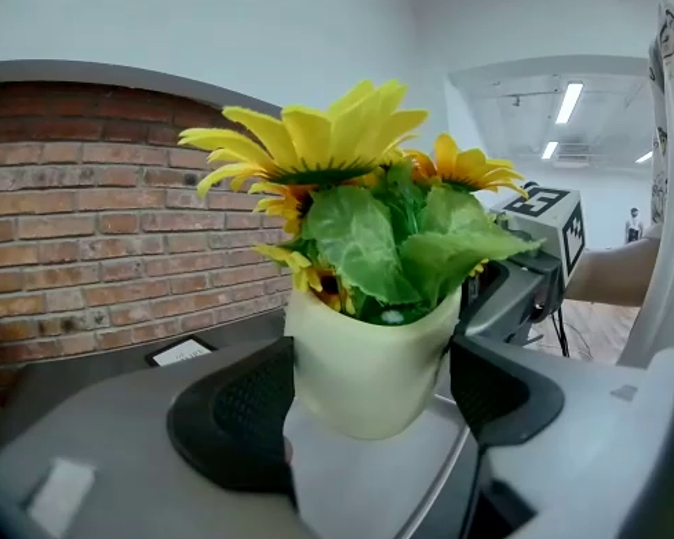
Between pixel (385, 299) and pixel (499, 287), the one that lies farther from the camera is pixel (499, 287).
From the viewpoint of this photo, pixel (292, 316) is 8.9 cm away.
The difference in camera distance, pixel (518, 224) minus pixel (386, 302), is 7.2 cm.
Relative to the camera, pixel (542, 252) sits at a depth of 12.5 cm.
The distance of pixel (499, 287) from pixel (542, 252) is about 7.4 cm.
